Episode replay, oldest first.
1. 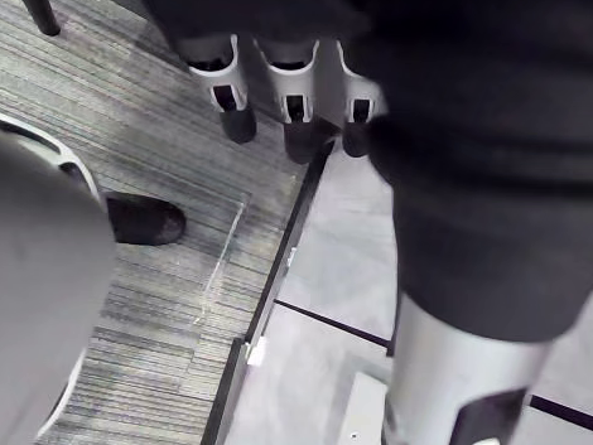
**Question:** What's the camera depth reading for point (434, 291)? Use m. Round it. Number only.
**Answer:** 0.07

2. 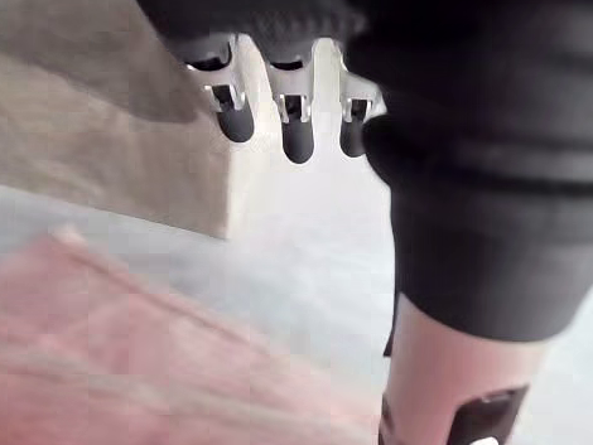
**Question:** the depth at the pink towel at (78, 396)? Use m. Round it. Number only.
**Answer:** 0.12

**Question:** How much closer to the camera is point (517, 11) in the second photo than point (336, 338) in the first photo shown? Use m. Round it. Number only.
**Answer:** 0.39

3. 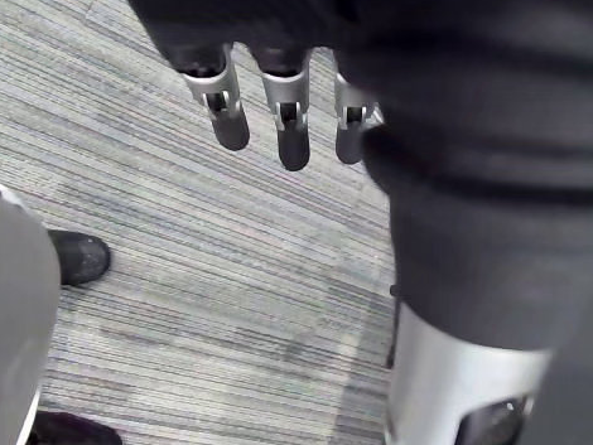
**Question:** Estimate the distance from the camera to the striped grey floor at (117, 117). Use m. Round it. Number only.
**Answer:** 0.55

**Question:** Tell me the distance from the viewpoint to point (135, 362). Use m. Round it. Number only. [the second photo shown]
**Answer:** 0.13

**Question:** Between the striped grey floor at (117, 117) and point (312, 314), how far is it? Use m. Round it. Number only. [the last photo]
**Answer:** 0.40

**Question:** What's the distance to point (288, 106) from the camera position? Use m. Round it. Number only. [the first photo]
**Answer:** 0.16

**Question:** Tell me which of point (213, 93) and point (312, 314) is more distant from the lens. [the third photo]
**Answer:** point (312, 314)

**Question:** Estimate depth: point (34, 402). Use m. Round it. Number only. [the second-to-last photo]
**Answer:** 0.12

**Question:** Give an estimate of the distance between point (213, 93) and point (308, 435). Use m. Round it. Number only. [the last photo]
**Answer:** 0.61

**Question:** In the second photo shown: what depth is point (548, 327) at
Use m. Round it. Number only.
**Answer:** 0.06

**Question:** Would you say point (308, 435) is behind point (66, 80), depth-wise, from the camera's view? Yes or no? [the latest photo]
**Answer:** Yes

